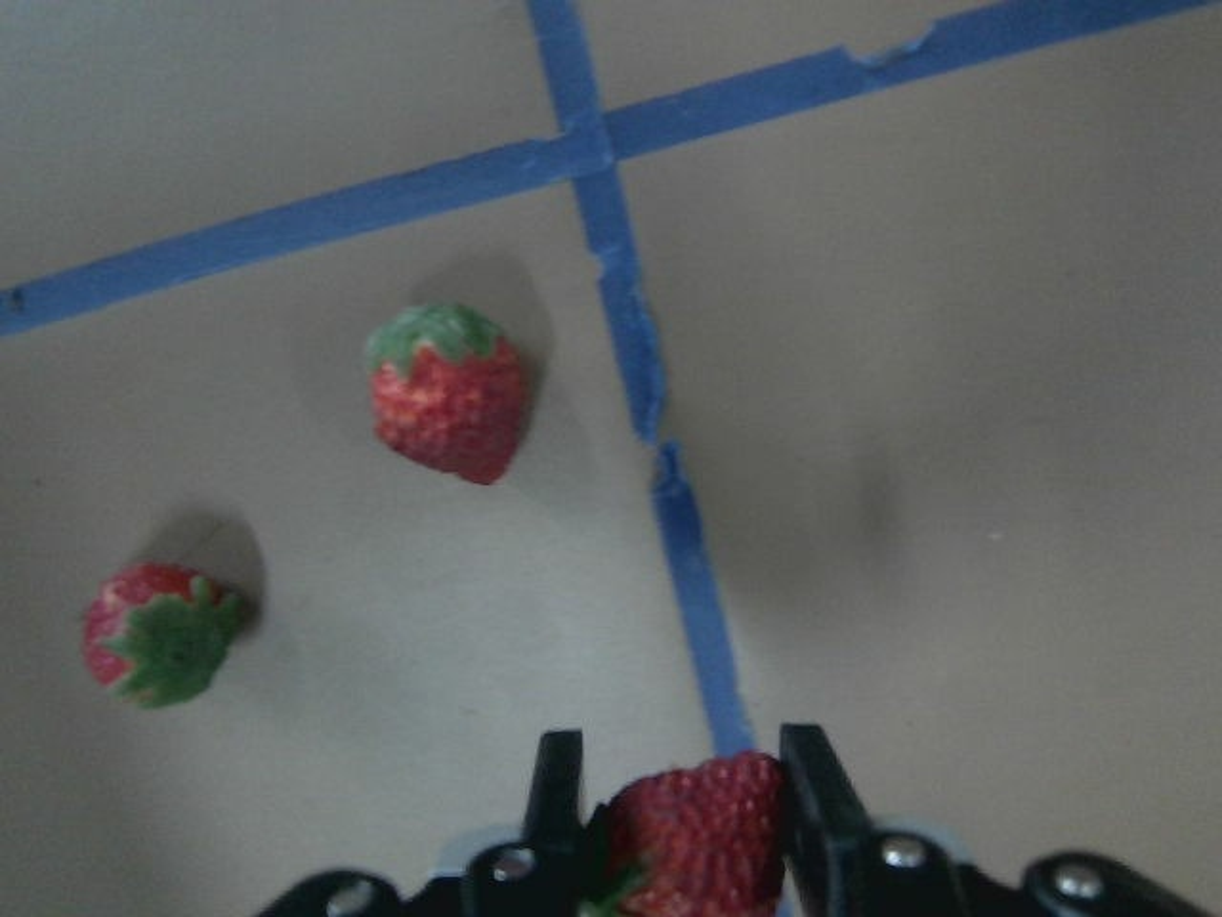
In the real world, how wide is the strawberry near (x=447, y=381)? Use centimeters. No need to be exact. 3
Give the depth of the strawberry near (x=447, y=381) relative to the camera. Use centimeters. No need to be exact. 17
